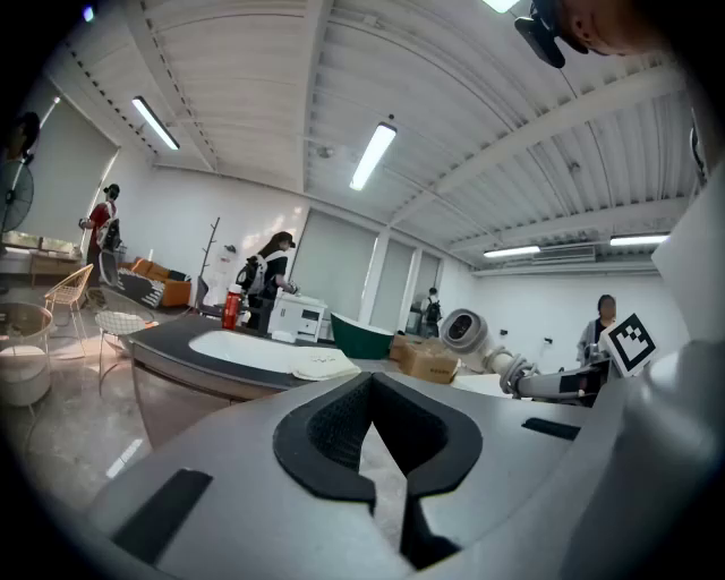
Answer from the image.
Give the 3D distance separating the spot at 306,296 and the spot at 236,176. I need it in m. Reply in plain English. Straight-line distance, the spot at 306,296 to the spot at 236,176: 2.81 m.
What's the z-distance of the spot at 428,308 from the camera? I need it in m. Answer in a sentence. The range from the camera to the spot at 428,308 is 3.94 m.
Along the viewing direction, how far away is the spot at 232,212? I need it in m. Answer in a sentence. Measured from the camera, the spot at 232,212 is 2.63 m away.
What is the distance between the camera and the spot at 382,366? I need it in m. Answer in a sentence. In this image, the depth of the spot at 382,366 is roughly 2.79 m.
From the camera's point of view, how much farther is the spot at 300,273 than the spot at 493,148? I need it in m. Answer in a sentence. Compared with the spot at 493,148, the spot at 300,273 is farther from the lens by 1.98 m.
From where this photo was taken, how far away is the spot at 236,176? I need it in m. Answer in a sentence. The depth of the spot at 236,176 is 2.47 m.
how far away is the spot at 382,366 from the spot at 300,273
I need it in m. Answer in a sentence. distance from the spot at 300,273 to the spot at 382,366 is roughly 2.33 m
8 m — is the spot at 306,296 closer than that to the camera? yes
